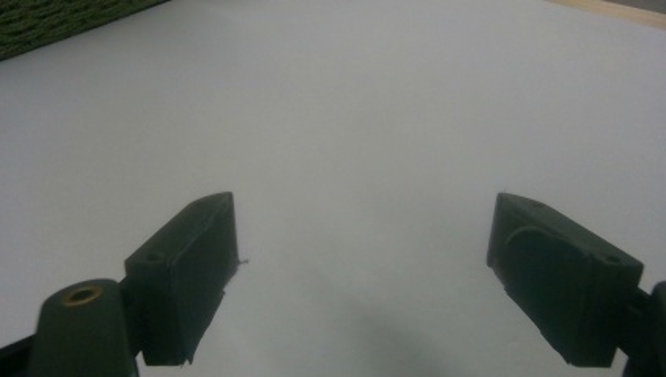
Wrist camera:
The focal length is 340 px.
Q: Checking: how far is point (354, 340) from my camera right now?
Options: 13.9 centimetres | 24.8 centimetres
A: 13.9 centimetres
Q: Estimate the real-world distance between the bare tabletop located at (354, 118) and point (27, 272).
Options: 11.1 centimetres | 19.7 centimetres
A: 19.7 centimetres
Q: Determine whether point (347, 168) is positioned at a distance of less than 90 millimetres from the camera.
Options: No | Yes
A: No
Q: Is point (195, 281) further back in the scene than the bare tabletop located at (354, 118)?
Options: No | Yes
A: No
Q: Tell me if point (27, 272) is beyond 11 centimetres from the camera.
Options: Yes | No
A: Yes
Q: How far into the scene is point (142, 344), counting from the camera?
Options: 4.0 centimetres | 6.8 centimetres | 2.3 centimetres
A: 6.8 centimetres
